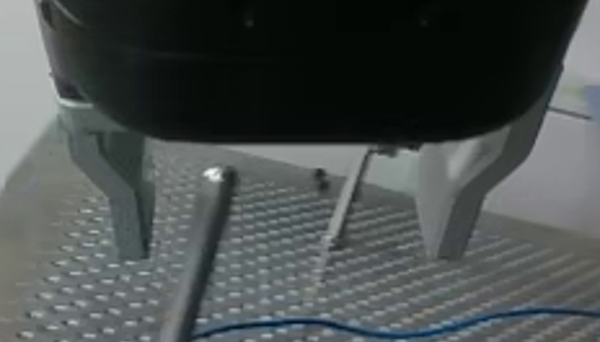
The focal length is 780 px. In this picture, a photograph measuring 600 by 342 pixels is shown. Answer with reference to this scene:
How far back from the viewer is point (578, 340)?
1.904 feet

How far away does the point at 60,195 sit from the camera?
0.555 m

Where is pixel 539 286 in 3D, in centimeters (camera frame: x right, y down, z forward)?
(19.3, 9.4, 65.5)

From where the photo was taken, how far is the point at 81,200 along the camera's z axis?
0.559 metres

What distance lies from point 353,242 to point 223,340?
20.8 cm

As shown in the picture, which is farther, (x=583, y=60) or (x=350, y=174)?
(x=583, y=60)

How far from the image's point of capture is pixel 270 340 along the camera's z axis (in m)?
0.460

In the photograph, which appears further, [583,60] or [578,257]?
[583,60]

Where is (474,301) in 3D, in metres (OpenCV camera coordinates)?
(0.129, 0.097, 0.593)

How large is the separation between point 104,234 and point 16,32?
2.383 feet

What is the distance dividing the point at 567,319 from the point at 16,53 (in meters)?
0.873

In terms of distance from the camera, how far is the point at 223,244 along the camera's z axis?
55.9 cm

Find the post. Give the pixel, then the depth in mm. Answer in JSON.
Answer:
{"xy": [184, 307], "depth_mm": 263}

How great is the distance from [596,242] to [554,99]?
494mm

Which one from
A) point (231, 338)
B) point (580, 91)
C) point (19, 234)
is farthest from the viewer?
point (580, 91)

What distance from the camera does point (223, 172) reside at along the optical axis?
0.247 meters

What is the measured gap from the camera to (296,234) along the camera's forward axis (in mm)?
613

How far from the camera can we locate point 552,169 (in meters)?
1.256
